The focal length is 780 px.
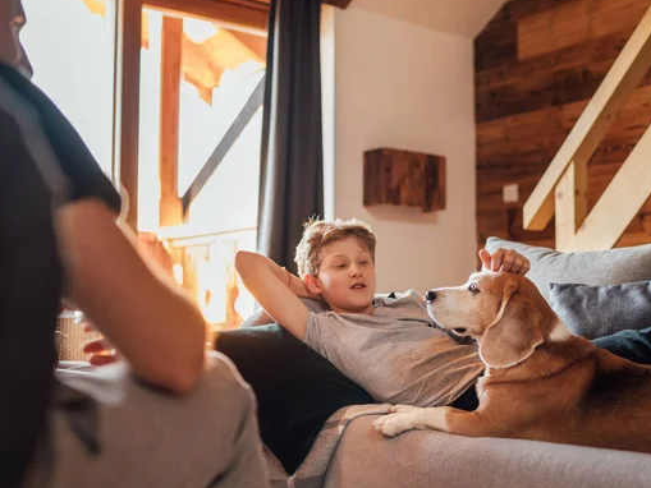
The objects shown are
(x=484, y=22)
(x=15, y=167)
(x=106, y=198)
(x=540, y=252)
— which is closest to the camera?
(x=15, y=167)

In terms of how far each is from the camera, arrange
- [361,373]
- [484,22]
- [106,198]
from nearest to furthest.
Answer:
1. [106,198]
2. [361,373]
3. [484,22]

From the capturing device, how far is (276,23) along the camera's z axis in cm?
407

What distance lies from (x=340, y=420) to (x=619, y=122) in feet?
9.71

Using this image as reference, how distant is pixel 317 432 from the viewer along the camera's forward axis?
1.88 metres

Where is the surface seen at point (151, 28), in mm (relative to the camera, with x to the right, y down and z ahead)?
(-1074, -1331, 4826)

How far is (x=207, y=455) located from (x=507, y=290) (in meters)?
1.15

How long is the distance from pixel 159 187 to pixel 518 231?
8.16 ft

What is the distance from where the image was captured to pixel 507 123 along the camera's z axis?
4734 mm

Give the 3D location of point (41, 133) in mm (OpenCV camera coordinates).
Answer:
(-229, -89, 629)

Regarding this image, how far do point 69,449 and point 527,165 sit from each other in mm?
4223

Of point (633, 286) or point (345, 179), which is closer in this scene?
point (633, 286)

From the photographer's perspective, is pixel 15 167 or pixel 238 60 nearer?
pixel 15 167

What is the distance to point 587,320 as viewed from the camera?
2.13 meters

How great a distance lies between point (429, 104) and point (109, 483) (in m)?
4.26

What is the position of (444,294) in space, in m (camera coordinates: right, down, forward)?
(0.29, 0.12, 1.93)

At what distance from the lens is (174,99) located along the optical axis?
5.25 meters

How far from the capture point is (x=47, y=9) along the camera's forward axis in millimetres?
4265

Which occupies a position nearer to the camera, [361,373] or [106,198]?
[106,198]

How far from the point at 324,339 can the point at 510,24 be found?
3.35 meters

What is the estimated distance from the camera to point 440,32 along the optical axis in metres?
4.80

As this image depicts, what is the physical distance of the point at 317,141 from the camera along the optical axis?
4.10 metres

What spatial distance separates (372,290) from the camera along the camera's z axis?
2.23m
